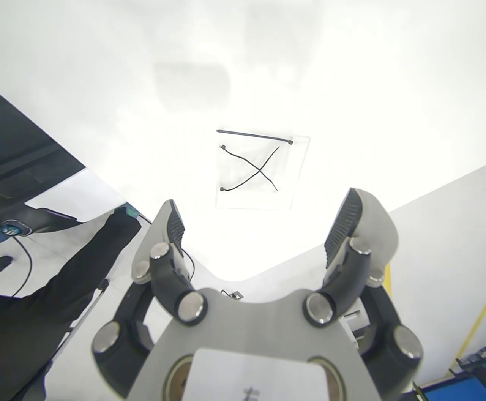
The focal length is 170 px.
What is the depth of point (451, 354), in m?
3.087
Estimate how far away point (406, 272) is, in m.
1.635
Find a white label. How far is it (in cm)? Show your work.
Position in the image: (218, 375)
Endpoints: (189, 374), (325, 374)
Apparent span = 325 − 189 = 136 px
Real span ≈ 3.6 cm
Depth = focal length × real span / apparent span = 170 × 3.6 / 136 = 4.5 cm
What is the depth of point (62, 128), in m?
0.171
